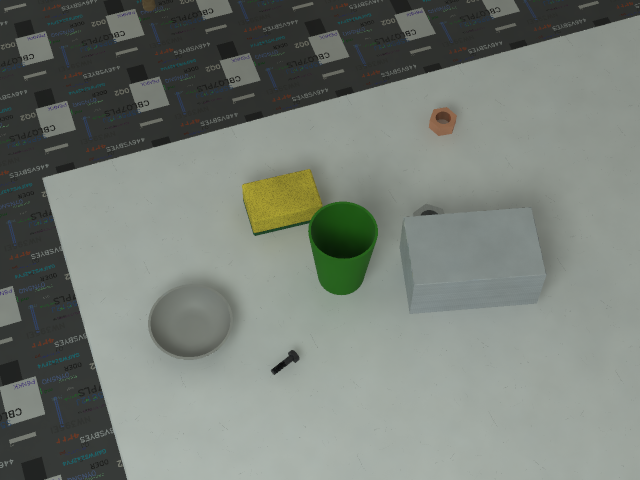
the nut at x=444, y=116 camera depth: 166 cm.
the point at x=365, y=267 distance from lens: 148 cm.
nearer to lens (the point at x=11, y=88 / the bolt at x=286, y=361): The bolt at x=286, y=361.
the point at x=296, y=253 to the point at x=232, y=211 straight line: 10 cm.
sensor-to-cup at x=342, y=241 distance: 153 cm.
